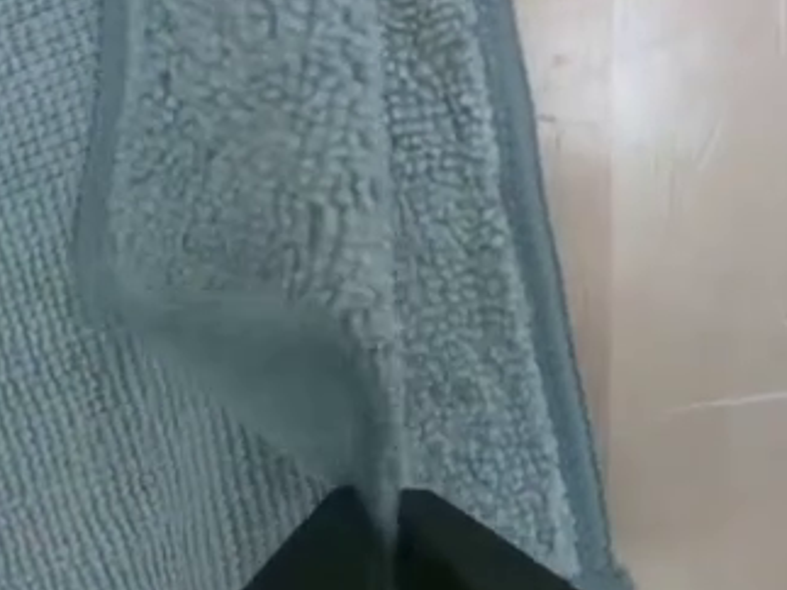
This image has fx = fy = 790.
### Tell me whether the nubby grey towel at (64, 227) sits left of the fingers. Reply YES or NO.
YES.

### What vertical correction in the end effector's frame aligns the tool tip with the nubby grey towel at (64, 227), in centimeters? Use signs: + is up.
3.6

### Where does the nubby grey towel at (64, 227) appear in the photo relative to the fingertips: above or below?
Above.

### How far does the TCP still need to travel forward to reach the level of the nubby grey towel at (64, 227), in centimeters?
2.0

